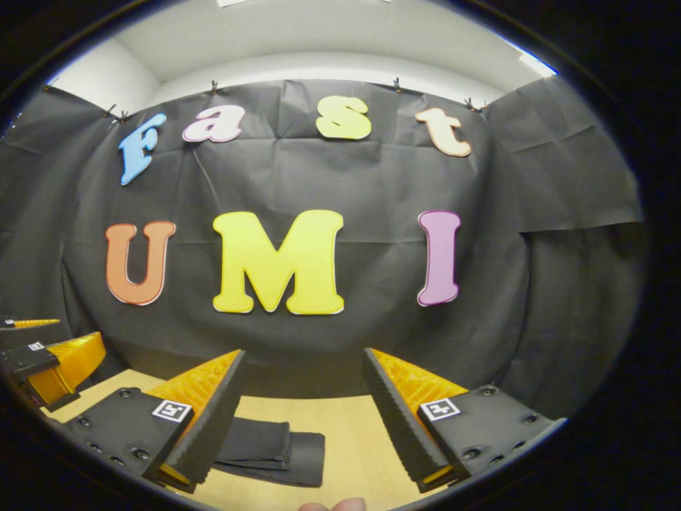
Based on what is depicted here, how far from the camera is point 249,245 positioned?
1.876ft

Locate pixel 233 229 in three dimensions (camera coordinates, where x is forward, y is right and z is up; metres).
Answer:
(0.572, -0.291, 0.083)

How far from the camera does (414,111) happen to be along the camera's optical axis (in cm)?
79.7

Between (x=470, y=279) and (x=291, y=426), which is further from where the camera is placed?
(x=470, y=279)

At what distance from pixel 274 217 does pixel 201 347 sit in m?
0.475

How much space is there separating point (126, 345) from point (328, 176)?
3.072 ft

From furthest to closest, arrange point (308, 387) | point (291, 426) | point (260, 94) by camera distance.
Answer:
point (260, 94) → point (308, 387) → point (291, 426)

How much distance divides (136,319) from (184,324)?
198mm

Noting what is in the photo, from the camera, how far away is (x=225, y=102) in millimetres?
659

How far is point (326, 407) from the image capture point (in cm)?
54.8

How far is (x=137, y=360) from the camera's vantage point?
1.477ft

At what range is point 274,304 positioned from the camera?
0.559 m

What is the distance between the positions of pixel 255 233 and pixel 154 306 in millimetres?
408

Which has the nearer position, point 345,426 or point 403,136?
point 345,426

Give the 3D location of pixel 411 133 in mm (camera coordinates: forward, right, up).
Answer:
(749, 300, 539)

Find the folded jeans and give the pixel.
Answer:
(274, 448)

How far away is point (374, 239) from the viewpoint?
0.623m

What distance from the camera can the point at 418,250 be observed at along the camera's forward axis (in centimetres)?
63.1
